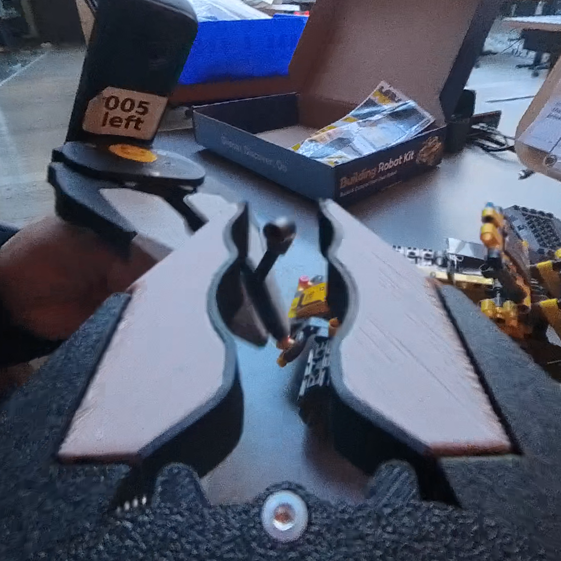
1. Could you tell me how far apart pixel (100, 234) and pixel (383, 236) really are? Give it in mm.
About 333 millimetres.
2. Need depth of pixel (429, 141) from the camera. Give it in mm.
About 548 millimetres.
3. Please identify which of pixel (551, 418) and pixel (100, 234) is nearest the camera.
Pixel (551, 418).
4. Range to pixel (383, 236)? Give it in mm.
About 445 millimetres.
5. Which one's further back, pixel (383, 190) or pixel (46, 98)?
Pixel (46, 98).
6. the camera and pixel (300, 302) less than 390 millimetres apart? Reply YES or NO.
YES.
7. need distance pixel (383, 190) to pixel (429, 141)
Give it in mm.
About 99 millimetres.
